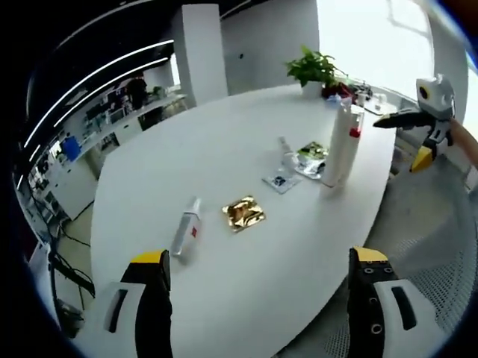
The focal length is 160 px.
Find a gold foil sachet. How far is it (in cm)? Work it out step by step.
Position in the image: (243, 212)
Edges: (227, 221), (258, 206)
Span in the image = sqrt((258 - 227)^2 + (221 - 206)^2) = 34 px
True span: about 6.2 cm
Depth = focal length * true span / span in the image = 160 * 6.2 / 34 = 29.2 cm
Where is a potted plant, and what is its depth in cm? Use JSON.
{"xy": [314, 70], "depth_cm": 71.9}
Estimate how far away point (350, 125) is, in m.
0.209
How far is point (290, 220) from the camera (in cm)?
26.0
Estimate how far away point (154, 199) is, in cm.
33.1
